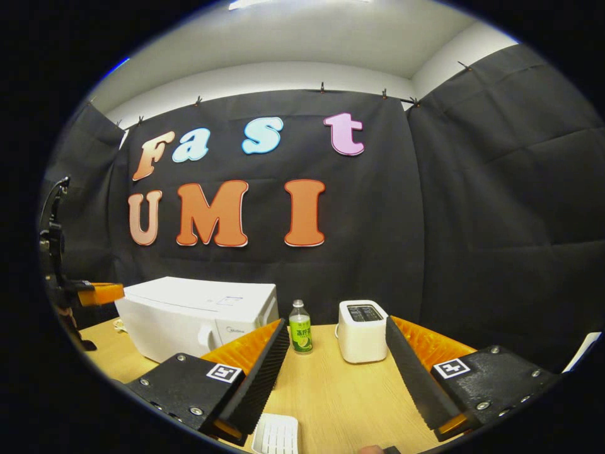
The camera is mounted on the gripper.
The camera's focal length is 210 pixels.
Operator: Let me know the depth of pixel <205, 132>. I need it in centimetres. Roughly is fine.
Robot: 84
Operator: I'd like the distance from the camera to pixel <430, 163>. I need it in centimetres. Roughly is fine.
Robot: 81
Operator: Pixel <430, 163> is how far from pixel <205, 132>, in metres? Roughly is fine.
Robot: 1.15
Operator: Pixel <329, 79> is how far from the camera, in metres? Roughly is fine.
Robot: 1.01
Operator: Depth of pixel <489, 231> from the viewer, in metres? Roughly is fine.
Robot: 0.50
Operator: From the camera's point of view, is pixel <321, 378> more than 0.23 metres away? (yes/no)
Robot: yes
